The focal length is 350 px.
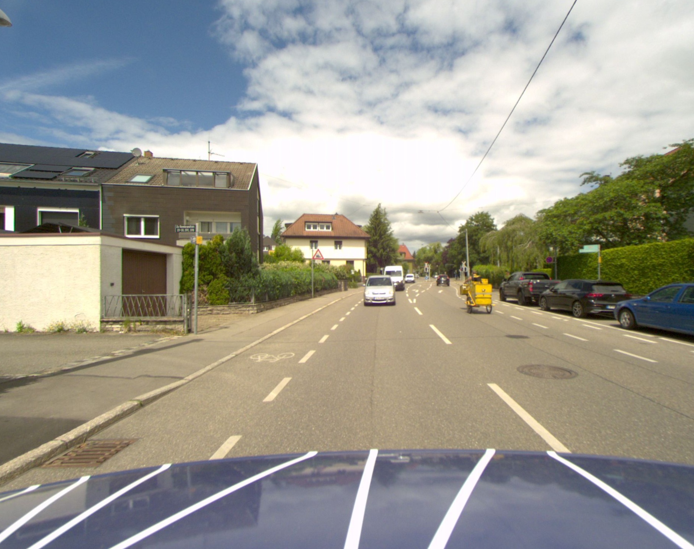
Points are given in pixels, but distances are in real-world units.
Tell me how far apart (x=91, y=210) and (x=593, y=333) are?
82.9 ft

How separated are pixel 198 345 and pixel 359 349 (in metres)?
4.05

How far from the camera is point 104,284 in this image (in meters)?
10.1

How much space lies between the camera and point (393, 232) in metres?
79.3

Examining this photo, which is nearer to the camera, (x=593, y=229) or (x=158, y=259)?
(x=158, y=259)

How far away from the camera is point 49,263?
9980 millimetres

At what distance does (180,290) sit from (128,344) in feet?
15.6

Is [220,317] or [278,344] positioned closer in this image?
[278,344]

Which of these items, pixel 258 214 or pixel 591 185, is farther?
pixel 258 214

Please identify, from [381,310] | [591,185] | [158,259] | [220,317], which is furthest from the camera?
[591,185]

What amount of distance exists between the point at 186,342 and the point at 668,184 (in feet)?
71.9

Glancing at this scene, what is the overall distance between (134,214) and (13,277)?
12522 millimetres

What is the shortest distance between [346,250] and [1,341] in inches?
1624

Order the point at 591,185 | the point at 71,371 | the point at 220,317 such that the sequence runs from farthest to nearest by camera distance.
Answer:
1. the point at 591,185
2. the point at 220,317
3. the point at 71,371

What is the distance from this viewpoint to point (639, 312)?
893cm

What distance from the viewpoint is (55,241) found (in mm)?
9934

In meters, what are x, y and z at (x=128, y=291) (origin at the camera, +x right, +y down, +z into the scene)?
(-6.67, 0.53, 11.24)

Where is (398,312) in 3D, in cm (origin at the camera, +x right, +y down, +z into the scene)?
(239, 173, 1557)

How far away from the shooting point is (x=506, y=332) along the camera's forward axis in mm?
9715

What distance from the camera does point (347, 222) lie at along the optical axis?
5226cm

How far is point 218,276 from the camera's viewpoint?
45.9 ft

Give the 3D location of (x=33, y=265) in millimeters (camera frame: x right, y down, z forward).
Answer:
(-8355, -245, 10041)

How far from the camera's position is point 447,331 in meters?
10.1
